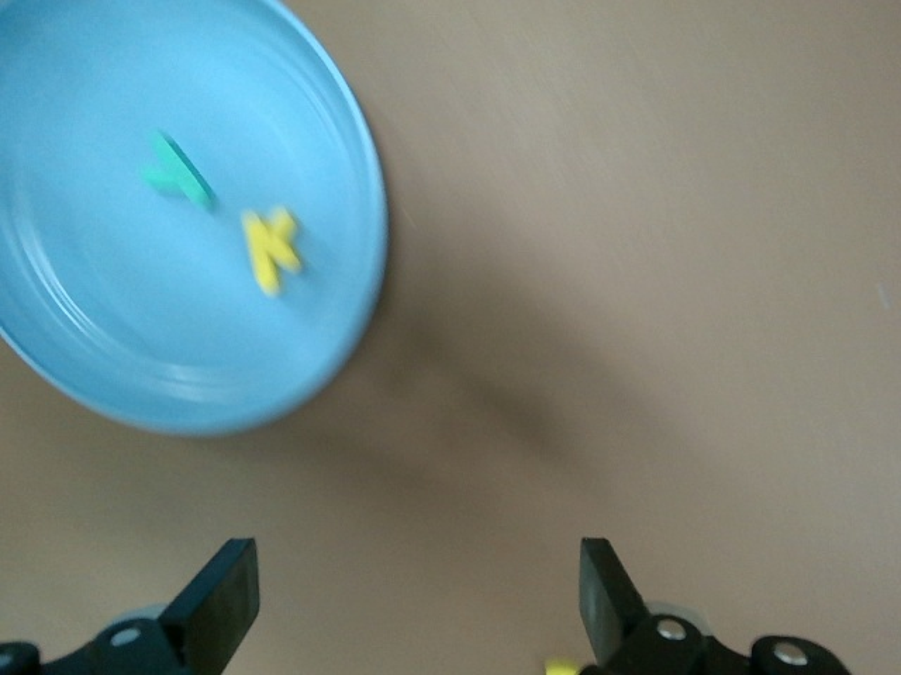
Measure the sideways offset of the blue plate near (113, 324) from the jaws. In cm, please. -> 15.4 cm to the left.
Is the blue plate near (113, 324) beyond where the jaws end up after a 4 cm advance along their pointing direction? Yes or no? -> Yes.
